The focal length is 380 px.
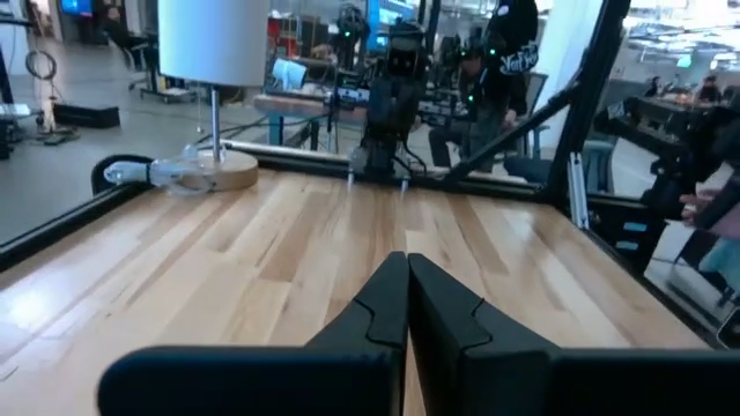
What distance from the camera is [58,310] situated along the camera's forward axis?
11.08 inches

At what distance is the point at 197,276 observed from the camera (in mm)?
335

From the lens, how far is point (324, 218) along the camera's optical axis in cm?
46.1

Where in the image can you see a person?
(508, 46)

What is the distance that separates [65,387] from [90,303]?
0.080m

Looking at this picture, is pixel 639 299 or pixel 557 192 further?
pixel 557 192

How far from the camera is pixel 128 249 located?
35.9 centimetres

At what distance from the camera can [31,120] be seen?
2.703m

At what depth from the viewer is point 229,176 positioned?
513mm

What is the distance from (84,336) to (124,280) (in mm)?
64

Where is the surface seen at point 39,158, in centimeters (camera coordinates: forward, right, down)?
(221.7, -199.1, -31.1)

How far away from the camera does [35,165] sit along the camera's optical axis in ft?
6.931

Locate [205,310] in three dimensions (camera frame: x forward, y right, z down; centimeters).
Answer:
(30.0, -13.5, 8.0)

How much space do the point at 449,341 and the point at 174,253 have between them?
1.178 feet

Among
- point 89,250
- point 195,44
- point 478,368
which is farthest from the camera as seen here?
point 195,44

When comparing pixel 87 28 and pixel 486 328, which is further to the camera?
pixel 87 28

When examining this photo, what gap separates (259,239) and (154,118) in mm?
3229

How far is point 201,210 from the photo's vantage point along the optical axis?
0.440 meters
